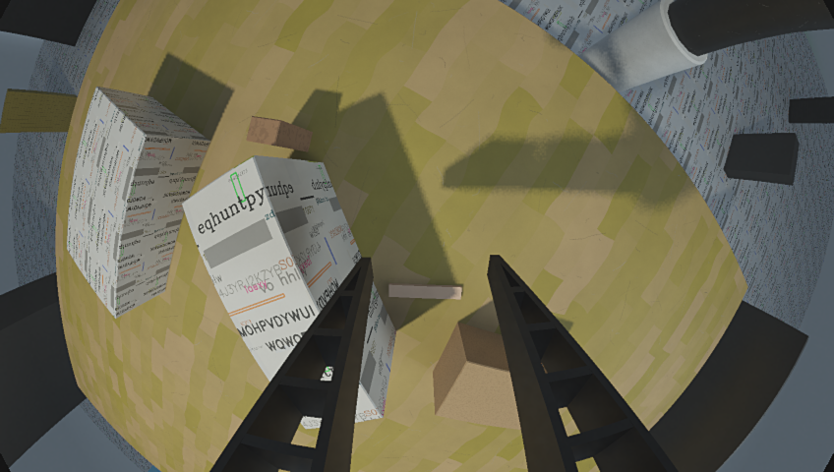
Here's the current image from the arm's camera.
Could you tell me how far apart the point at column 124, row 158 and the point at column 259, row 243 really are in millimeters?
170
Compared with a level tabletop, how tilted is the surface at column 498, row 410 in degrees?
0
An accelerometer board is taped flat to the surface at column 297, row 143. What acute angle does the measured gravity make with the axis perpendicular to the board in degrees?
90
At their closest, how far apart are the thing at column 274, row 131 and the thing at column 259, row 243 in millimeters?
14
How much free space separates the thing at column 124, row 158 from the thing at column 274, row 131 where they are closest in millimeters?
86
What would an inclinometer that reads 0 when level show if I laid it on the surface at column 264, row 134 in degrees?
0
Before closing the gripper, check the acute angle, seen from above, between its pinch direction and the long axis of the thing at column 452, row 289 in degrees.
3
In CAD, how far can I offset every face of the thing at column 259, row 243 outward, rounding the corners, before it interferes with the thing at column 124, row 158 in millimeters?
85
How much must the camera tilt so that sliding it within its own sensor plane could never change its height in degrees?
12
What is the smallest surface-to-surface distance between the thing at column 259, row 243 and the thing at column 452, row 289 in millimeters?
8
